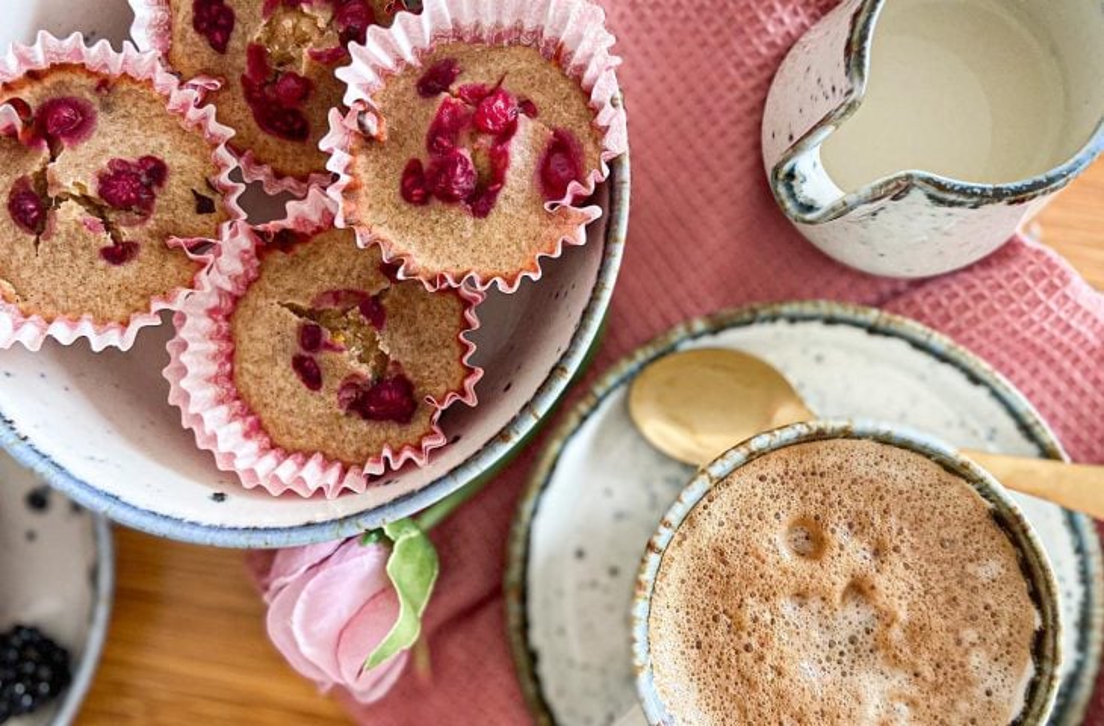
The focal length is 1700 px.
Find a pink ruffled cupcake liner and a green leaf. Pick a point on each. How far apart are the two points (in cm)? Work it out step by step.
Pink ruffled cupcake liner: at (223, 395), depth ≈ 40.9 cm
Green leaf: at (407, 586), depth ≈ 42.5 cm
Gap across the image ≈ 6.5 cm
Depth gap = 42.5 − 40.9 = 1.6 cm
Total distance = √(gap across the image² + depth gap²) = √(6.5² + 1.6²) = 6.7 cm
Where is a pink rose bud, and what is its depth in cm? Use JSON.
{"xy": [331, 613], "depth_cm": 42.6}
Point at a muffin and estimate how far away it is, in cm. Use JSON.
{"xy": [318, 359], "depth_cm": 40.8}
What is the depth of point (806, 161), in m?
0.401
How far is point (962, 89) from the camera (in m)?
0.426
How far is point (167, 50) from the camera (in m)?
0.412
